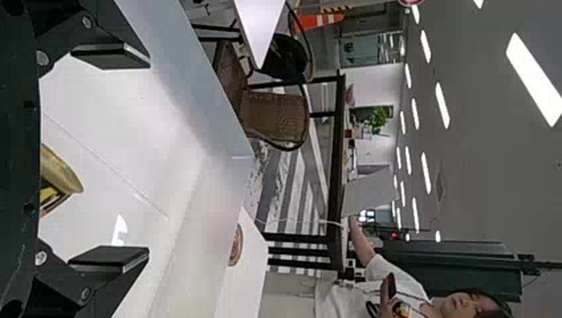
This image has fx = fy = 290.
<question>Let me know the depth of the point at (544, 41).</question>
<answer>Around 2.78 m.</answer>
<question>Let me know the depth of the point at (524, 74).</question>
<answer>Around 3.00 m.</answer>
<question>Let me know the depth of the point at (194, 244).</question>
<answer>Around 0.38 m.</answer>
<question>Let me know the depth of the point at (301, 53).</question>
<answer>Around 1.56 m.</answer>
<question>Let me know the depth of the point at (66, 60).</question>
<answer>Around 0.25 m.</answer>
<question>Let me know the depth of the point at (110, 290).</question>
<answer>Around 0.12 m.</answer>
